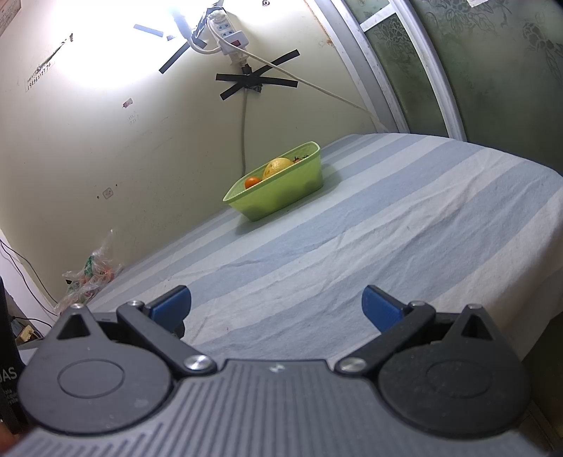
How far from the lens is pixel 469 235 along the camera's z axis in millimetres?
164

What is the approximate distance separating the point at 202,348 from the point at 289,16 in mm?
735

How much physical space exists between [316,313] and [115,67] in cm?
74.7

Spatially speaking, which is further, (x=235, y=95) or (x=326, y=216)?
(x=235, y=95)

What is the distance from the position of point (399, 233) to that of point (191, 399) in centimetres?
20.8

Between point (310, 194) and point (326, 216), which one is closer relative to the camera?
point (326, 216)

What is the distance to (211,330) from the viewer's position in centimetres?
22.8

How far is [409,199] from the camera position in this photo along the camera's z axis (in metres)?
0.24

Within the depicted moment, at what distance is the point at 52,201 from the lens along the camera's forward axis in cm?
59.8

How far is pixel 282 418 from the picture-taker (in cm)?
4.0

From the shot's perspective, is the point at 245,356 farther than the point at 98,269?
No

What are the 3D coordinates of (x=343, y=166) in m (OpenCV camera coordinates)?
(0.111, -0.100, 0.419)

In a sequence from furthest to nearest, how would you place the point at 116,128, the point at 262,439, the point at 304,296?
the point at 116,128
the point at 304,296
the point at 262,439

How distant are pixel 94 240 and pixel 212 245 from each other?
50.9cm

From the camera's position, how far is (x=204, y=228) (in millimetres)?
564

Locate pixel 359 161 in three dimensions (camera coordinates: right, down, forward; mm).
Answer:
(134, -105, 399)

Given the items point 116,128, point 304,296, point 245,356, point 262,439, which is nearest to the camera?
point 262,439

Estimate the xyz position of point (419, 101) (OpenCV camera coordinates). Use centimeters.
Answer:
(32.3, -28.1, 47.9)

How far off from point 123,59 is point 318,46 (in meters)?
0.52

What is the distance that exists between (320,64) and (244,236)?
1.643ft

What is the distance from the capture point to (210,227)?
0.54m

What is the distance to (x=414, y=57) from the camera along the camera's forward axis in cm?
39.5

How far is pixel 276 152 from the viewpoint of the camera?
0.65m
